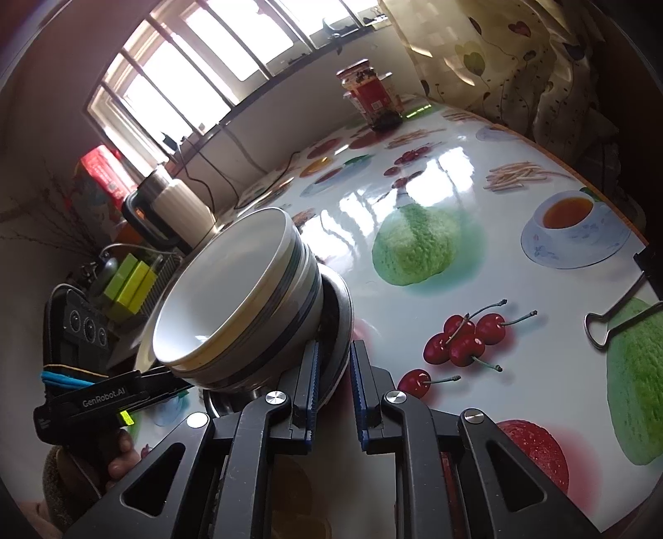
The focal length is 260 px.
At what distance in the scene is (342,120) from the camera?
1.919 ft

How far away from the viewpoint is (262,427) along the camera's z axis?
6.3 cm

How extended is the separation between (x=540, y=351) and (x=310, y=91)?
0.707 meters

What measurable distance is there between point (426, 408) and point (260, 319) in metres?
0.069

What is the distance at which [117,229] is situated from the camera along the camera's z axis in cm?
60.4

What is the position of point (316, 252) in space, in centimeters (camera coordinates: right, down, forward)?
(-1.5, -3.0, 25.8)

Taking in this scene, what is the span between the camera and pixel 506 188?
16.2 cm

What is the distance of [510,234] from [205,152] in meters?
0.807

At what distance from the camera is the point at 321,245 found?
26.2 centimetres

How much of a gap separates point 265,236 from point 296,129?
600mm

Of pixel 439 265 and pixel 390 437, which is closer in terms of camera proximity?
pixel 390 437

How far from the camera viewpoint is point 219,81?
1.747 feet

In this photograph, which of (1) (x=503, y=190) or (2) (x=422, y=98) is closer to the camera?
(1) (x=503, y=190)

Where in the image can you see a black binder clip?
(622,311)

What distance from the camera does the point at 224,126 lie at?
0.594m

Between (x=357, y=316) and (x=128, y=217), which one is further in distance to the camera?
(x=128, y=217)

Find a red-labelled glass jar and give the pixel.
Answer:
(371,98)

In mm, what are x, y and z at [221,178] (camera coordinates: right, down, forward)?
(-345, -327, 706)

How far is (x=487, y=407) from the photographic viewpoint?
9.3 cm
